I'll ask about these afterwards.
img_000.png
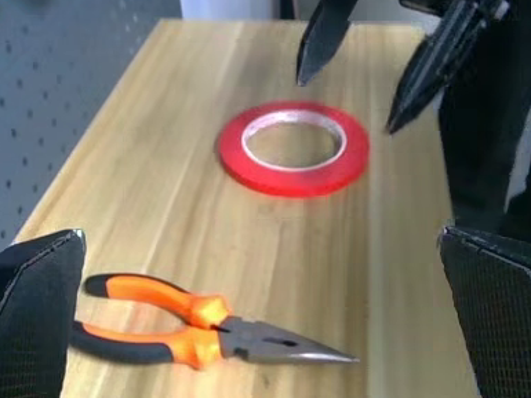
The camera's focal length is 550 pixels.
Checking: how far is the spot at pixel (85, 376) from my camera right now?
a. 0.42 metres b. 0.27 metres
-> b.
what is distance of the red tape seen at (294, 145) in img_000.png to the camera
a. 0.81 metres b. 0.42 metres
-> b.
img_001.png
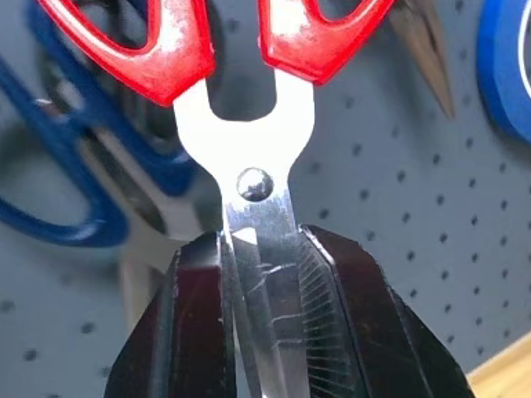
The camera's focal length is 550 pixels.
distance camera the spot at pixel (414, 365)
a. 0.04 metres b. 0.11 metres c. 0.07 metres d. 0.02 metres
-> c.
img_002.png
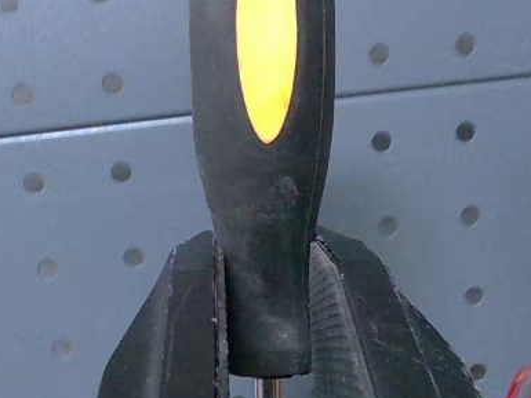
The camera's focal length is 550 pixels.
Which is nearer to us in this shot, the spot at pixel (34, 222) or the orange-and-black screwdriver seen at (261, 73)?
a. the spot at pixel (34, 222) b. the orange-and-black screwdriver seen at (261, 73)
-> b.
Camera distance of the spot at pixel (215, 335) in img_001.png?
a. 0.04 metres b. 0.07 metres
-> b.
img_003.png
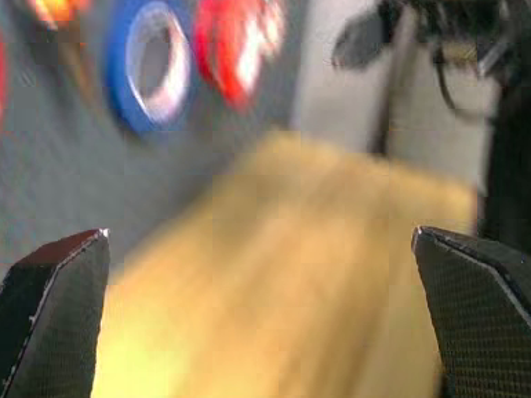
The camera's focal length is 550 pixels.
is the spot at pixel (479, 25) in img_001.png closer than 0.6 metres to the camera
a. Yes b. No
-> a.
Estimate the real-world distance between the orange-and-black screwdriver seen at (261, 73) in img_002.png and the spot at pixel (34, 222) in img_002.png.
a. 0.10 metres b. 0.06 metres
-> a.
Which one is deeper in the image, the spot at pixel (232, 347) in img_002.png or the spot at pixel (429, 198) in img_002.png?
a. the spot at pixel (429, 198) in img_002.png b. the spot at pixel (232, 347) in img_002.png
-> a.
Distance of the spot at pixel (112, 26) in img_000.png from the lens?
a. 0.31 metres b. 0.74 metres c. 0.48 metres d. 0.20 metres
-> c.
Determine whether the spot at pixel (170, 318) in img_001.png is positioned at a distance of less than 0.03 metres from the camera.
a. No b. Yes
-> a.
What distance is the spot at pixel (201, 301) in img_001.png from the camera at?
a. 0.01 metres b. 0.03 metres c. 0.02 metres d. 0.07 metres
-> d.
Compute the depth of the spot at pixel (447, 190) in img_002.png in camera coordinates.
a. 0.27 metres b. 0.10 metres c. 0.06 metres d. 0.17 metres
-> d.
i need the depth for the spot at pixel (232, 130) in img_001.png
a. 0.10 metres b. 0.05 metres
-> a.
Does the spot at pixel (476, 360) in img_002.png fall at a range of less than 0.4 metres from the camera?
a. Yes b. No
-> a.
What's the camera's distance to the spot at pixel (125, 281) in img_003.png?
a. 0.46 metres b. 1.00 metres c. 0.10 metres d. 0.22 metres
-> a.
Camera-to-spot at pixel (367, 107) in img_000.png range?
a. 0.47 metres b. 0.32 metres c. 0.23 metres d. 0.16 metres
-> a.
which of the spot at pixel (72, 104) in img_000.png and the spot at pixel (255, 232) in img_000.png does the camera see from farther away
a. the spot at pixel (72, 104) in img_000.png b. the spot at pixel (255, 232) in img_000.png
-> a.
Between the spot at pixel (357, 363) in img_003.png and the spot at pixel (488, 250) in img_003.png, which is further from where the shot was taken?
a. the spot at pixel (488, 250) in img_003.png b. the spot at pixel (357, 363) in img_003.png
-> b.
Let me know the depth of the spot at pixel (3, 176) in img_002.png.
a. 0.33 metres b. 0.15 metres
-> b.
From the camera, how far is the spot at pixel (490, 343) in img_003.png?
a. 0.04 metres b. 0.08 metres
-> b.
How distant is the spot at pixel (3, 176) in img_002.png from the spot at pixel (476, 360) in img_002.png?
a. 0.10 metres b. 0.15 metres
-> b.
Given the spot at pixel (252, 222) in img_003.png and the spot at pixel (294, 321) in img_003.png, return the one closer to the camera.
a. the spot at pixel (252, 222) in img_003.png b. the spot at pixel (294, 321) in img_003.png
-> b.
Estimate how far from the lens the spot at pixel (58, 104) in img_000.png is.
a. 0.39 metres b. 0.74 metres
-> a.
